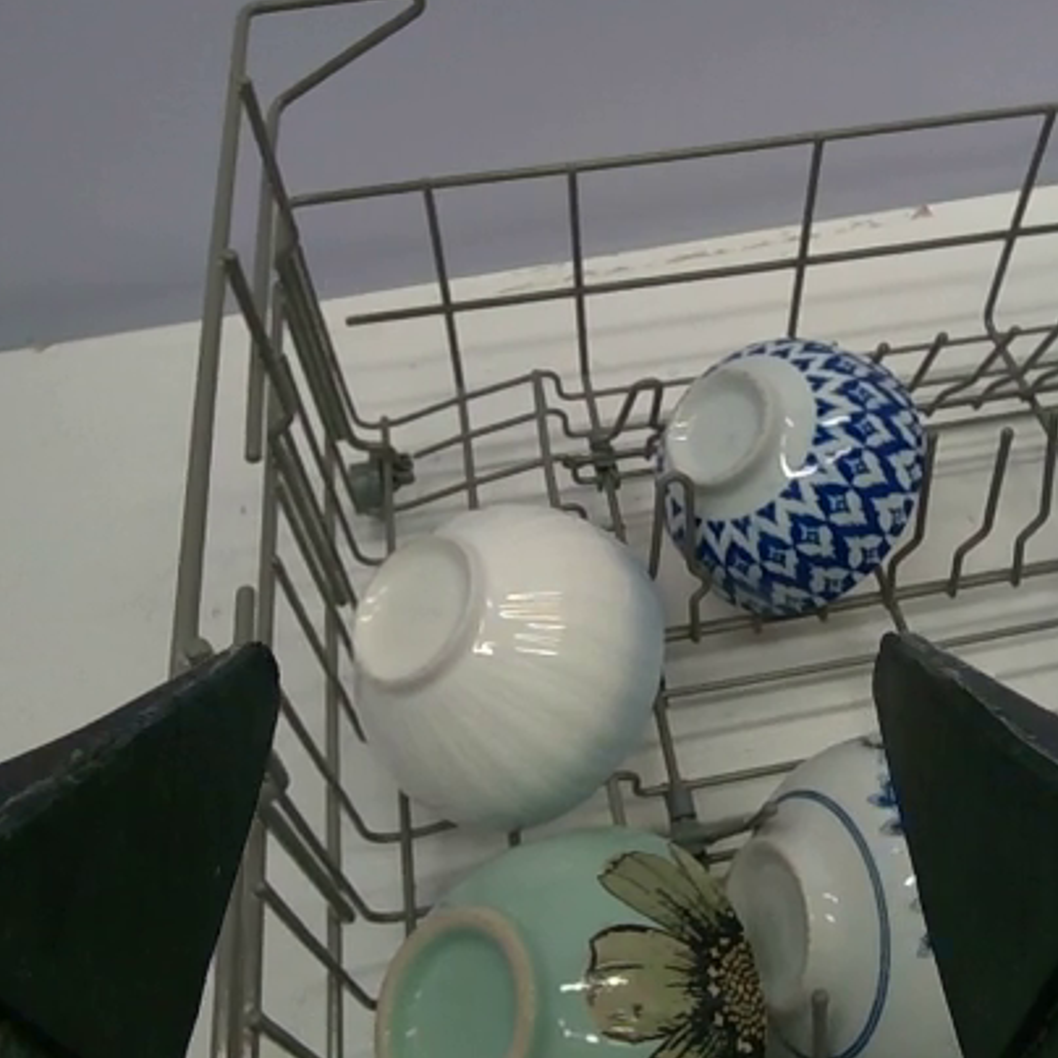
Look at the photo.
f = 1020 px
- the ribbed white bowl @ column 501, row 658 vs the pale green bowl @ column 527, row 1001 nearer: the pale green bowl
- true width of the ribbed white bowl @ column 501, row 658: 0.086 metres
- object width the blue zigzag bowl @ column 800, row 475: 0.088 metres
- depth at the blue zigzag bowl @ column 800, row 475: 0.326 metres
